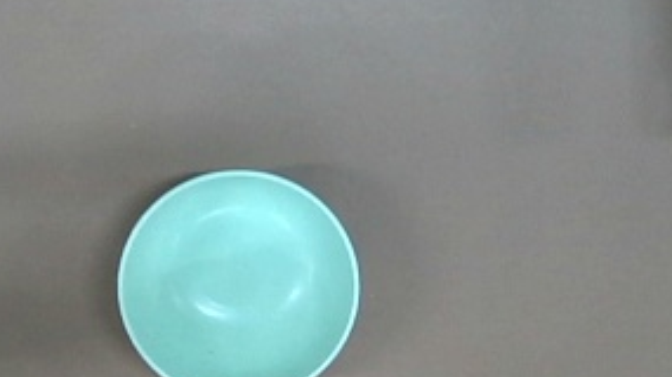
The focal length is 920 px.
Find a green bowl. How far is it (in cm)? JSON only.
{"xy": [239, 265], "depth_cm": 54.9}
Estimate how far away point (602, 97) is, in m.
0.540
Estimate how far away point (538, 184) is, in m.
0.548
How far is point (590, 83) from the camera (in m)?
0.538
